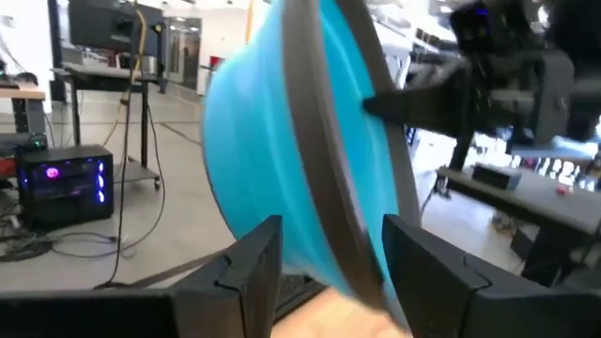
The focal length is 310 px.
**Between the spot at pixel (274, 75) and the blue bowl near (300, 151), what's the distance in centimetres? Leave out the unit.**
2.7

**Note to self: check how much farther the spot at pixel (584, 24) is from the camera than the blue bowl near (300, 151). Answer in centimetres. Leave out the unit.**
13.2

**How far is the spot at pixel (445, 175) from where the picture was taken in centimetres? Leave out the unit.**
106.3

**camera to the spot at pixel (274, 75) distance pls
Answer in centimetres. Leave out the unit.**
10.1

**Report the depth difference of the spot at pixel (560, 241) with respect to the spot at pixel (324, 164). Answer in centimetres. Leave out the unit.**
68.6

**Does the spot at pixel (89, 234) lie beyond 420 centimetres of the camera? Return a boolean.**
false

**What's the distance to the spot at pixel (40, 253) from the camera position in centimetres? Leave out the unit.**
172.6

